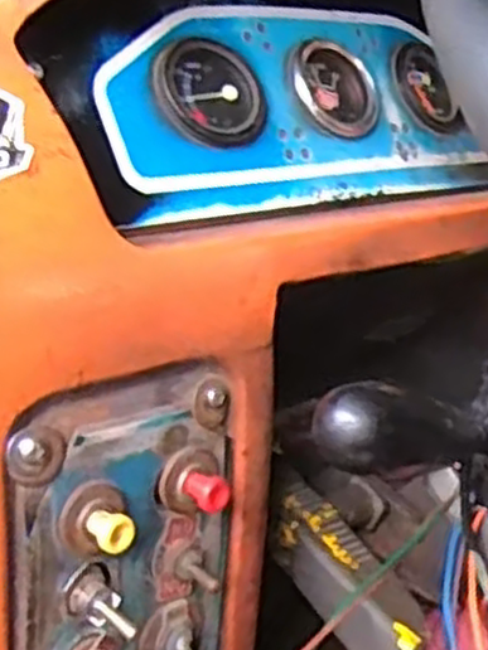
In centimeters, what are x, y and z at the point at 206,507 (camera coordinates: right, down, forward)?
(-1.4, 6.5, 33.9)

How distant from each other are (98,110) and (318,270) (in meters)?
0.116

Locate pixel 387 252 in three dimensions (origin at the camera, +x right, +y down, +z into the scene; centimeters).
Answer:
(6.3, -3.3, 41.2)

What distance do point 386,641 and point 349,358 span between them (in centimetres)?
17.9

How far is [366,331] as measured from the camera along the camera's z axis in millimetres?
533

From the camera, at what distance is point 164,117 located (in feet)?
1.330

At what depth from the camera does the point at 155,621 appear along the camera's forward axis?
14.09 inches

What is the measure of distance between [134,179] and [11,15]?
0.270 ft

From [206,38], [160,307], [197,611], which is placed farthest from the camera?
[206,38]

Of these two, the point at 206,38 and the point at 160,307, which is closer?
the point at 160,307

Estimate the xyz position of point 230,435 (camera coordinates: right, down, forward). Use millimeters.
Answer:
(-6, 42, 364)

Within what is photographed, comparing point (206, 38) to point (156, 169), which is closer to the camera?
point (156, 169)

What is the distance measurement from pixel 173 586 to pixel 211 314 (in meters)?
0.105

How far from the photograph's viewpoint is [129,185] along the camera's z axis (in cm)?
37.7

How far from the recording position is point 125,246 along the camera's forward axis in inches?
12.75

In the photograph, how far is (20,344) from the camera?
0.296m

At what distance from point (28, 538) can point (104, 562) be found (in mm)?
36

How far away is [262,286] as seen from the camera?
0.362 m

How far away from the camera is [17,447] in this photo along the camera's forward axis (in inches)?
11.83

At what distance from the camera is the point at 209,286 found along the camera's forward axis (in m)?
0.346

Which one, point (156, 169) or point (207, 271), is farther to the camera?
point (156, 169)

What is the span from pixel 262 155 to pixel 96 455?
0.586 ft

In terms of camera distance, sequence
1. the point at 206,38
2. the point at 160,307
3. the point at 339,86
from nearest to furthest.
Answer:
1. the point at 160,307
2. the point at 206,38
3. the point at 339,86
